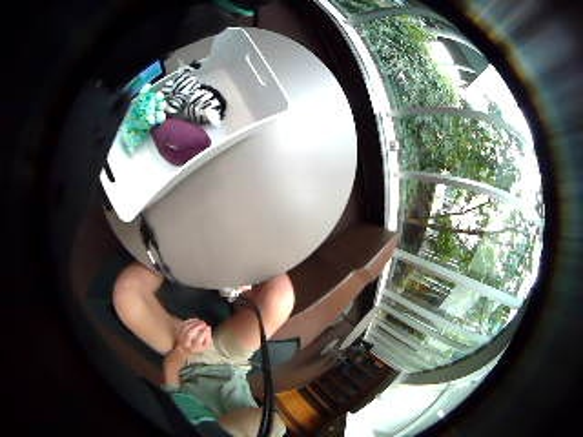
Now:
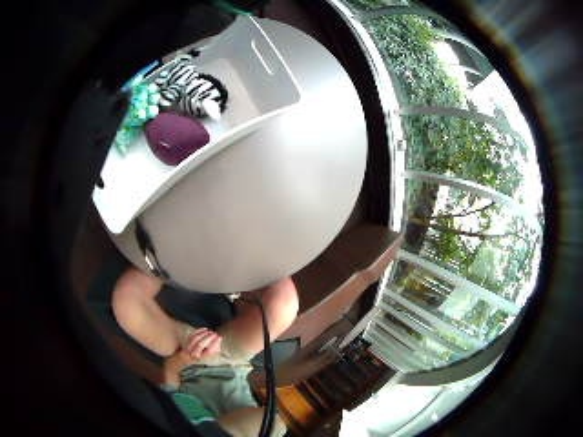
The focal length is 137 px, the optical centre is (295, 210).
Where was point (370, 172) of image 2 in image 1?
[363, 173]
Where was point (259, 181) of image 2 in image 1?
[255, 181]
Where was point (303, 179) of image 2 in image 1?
[296, 179]
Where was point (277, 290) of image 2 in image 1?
[273, 287]
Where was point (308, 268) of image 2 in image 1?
[305, 267]
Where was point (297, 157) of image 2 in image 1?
[290, 159]
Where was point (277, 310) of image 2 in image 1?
[273, 307]
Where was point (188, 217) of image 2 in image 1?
[190, 215]
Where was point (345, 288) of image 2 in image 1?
[342, 287]
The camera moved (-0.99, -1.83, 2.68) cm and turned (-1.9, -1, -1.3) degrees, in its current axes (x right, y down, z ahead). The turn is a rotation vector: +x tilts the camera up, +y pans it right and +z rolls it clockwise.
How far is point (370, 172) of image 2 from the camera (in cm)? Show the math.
In image 1: (363, 173)
Lens distortion: too large to triangulate
Depth: about 126.8 cm
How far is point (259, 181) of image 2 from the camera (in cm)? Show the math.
In image 1: (255, 181)
Lens distortion: small
With the camera's turn undone = (255, 181) rotated by (1.9, 1, 1.3) degrees = (258, 175)
Disparity in y = 175 - 181 = -6 px, too small to triangulate
Depth: about 30.8 cm
